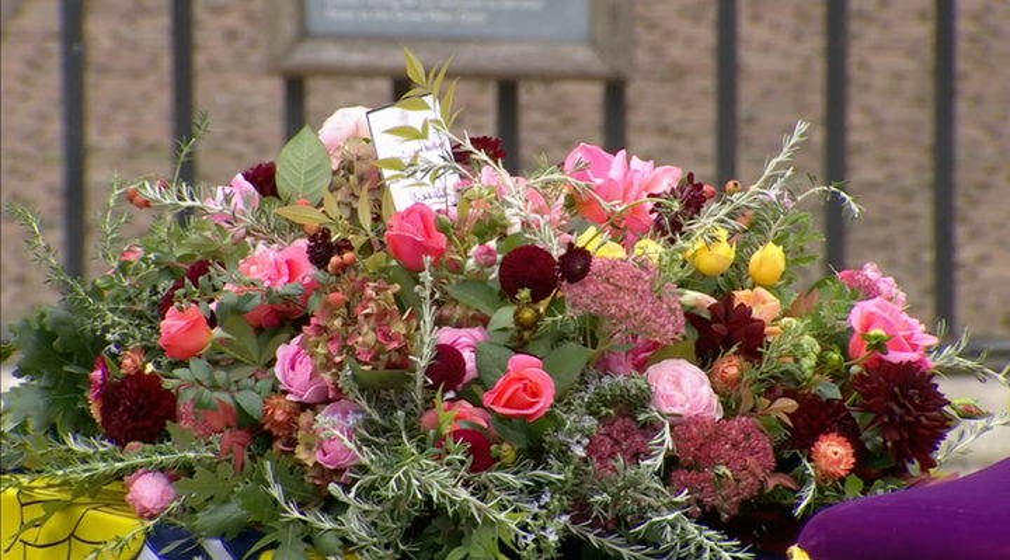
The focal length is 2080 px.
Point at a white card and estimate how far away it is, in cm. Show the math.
Location: (408, 150)
Endpoints: (390, 105), (439, 209)
Size in pixels = sqrt((439 - 390)^2 + (209 - 105)^2) = 115 px
Real size: about 12.3 cm
Distance from the camera = focal length * real size / size in pixels = 2080 * 12.3 / 115 = 222.5 cm
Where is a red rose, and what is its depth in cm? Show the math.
Location: (414, 237)
Endpoints: (411, 207), (420, 271)
Size in pixels = sqrt((420 - 411)^2 + (271 - 207)^2) = 65 px
Real size: about 6.4 cm
Distance from the camera = focal length * real size / size in pixels = 2080 * 6.4 / 65 = 204.8 cm
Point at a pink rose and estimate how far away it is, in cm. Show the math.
Location: (619, 185)
Endpoints: (564, 167), (669, 190)
Size in pixels = sqrt((669 - 564)^2 + (190 - 167)^2) = 107 px
Real size: about 11.5 cm
Distance from the camera = focal length * real size / size in pixels = 2080 * 11.5 / 107 = 223.6 cm
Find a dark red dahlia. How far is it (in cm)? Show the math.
Location: (904, 410)
Endpoints: (876, 365), (936, 465)
Size in pixels = sqrt((936 - 876)^2 + (465 - 365)^2) = 117 px
Real size: about 11.7 cm
Distance from the camera = focal length * real size / size in pixels = 2080 * 11.7 / 117 = 208.0 cm
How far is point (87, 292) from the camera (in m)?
2.310
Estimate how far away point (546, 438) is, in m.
1.997
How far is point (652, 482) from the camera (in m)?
1.982
